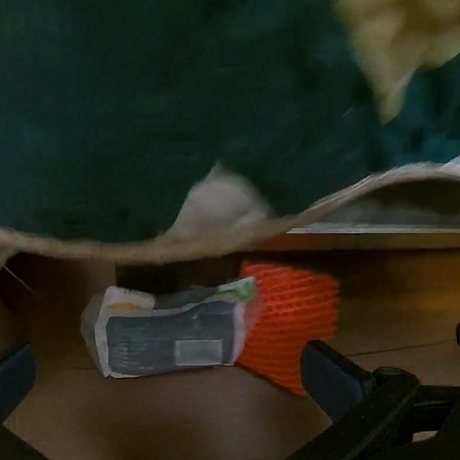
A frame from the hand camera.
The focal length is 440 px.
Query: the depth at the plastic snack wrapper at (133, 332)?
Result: Its depth is about 274 mm.
